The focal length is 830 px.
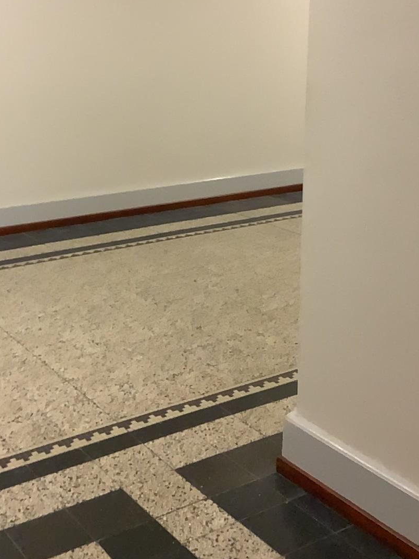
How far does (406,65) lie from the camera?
2159 mm

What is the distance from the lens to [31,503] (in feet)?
8.76

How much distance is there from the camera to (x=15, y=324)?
4121mm

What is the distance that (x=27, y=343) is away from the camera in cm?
389

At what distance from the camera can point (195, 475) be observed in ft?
9.31

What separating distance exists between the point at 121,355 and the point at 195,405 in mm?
597

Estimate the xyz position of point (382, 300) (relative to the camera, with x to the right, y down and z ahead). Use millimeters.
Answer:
(488, 56, 2396)

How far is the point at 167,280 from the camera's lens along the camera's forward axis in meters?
4.82

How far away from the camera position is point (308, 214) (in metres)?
2.56

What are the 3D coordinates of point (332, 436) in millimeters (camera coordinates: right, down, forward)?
(379, 485, 2684)

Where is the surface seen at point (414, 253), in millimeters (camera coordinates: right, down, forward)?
(547, -71, 2264)

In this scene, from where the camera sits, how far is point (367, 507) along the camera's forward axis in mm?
2562

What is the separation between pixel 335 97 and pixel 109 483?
4.69 feet

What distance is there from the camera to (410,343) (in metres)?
2.34
